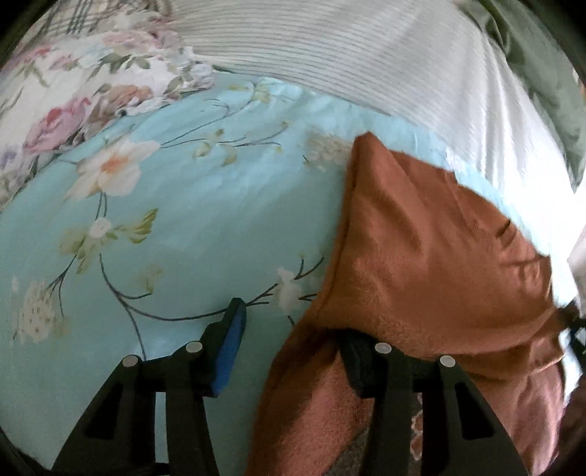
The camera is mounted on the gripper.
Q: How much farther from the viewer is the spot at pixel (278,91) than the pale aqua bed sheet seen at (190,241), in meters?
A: The spot at pixel (278,91) is farther by 0.139 metres.
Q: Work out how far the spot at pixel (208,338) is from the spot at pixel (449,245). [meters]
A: About 0.204 metres.
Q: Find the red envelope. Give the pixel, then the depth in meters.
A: The camera can't see the red envelope from here.
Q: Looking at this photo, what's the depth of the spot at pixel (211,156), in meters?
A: 0.179 metres from the camera.
